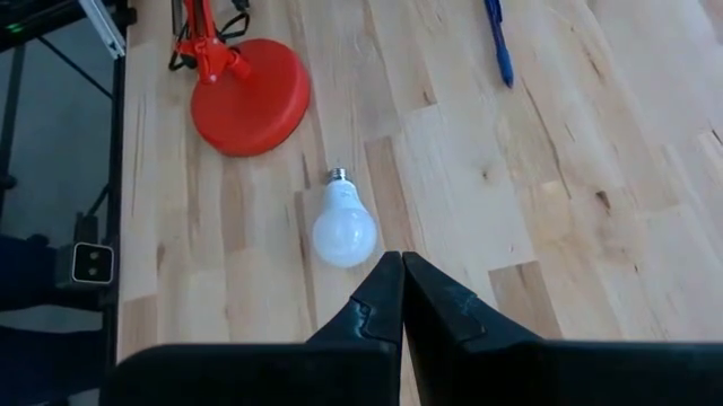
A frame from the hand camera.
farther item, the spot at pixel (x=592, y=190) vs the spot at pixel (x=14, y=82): The spot at pixel (x=14, y=82).
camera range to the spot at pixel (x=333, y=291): 35.9 centimeters.
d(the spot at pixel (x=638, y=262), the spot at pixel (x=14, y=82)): 264.4 centimeters.
